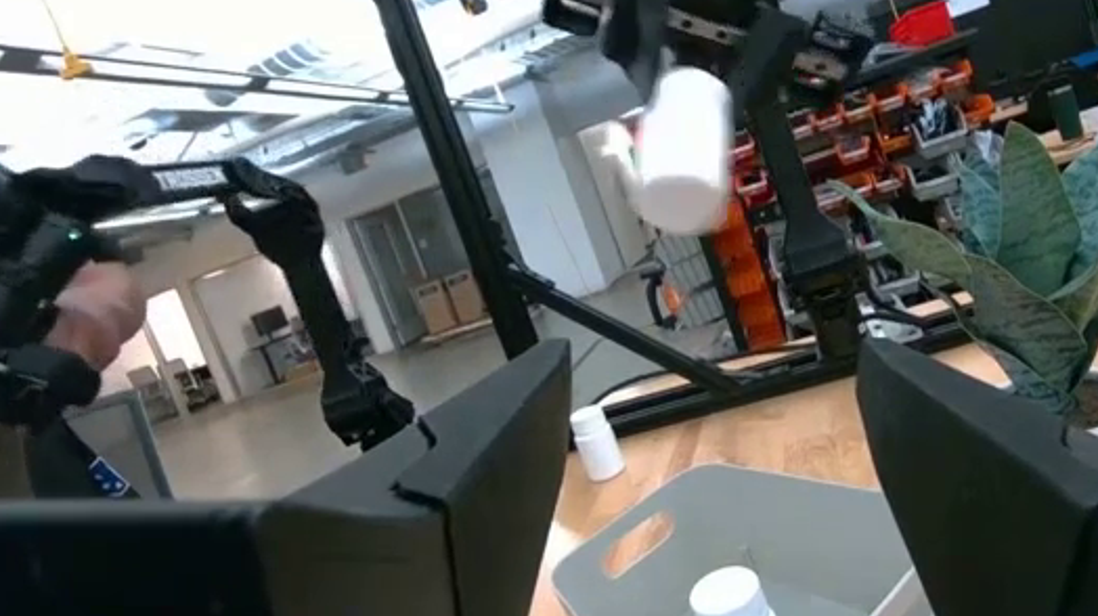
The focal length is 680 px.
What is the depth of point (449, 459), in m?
0.065
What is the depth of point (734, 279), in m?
3.401
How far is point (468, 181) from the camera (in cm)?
83.3
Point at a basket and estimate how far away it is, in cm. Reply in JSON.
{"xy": [803, 529], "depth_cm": 40.5}
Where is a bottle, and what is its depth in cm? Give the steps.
Location: (730, 581)
Edges: (690, 594), (763, 594)
Apparent size = 763 − 690 = 73 px
Physical size ≈ 3.7 cm
Distance from the camera = focal length × physical size ÷ apparent size = 680 × 3.7 ÷ 73 = 34.5 cm
